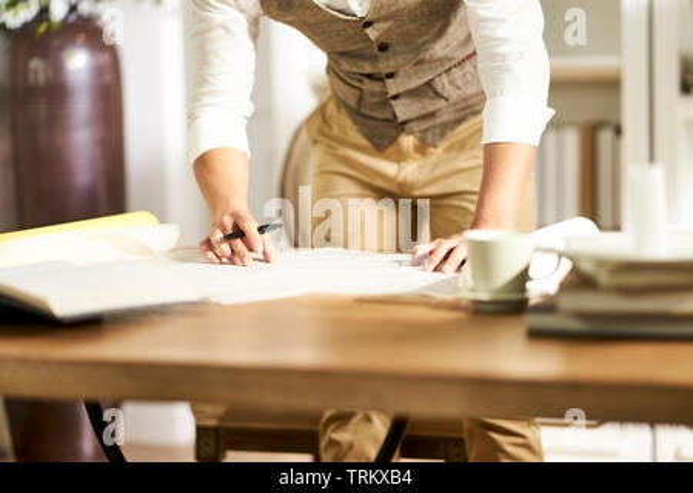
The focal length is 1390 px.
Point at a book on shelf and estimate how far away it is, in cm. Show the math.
Position in the image: (579, 173)
Endpoints: (579, 124), (581, 214)
Apparent size = sqrt((581 - 579)^2 + (214 - 124)^2) = 90 px
Physical size ≈ 28.4 cm
Distance from the camera = focal length * physical size / apparent size = 1390 * 28.4 / 90 = 438.6 cm
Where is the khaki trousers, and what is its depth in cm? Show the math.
Position in the image: (445, 217)
Endpoints: (331, 97), (470, 458)
Apparent size = sqrt((470 - 331)^2 + (458 - 97)^2) = 387 px
Physical size ≈ 83.0 cm
Distance from the camera = focal length * physical size / apparent size = 1390 * 83.0 / 387 = 298.1 cm
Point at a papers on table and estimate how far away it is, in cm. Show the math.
Position in the image: (310, 276)
Endpoints: (168, 267), (455, 276)
Apparent size = sqrt((455 - 168)^2 + (276 - 267)^2) = 287 px
Physical size ≈ 45.4 cm
Distance from the camera = focal length * physical size / apparent size = 1390 * 45.4 / 287 = 219.9 cm
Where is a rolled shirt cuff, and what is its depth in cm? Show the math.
Position in the image: (515, 120)
Endpoints: (484, 120), (550, 119)
Apparent size = sqrt((550 - 484)^2 + (120 - 119)^2) = 66 px
Physical size ≈ 11.5 cm
Distance from the camera = focal length * physical size / apparent size = 1390 * 11.5 / 66 = 242.2 cm
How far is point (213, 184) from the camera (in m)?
2.628
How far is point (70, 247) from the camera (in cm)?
234.5
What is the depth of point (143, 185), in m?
4.106
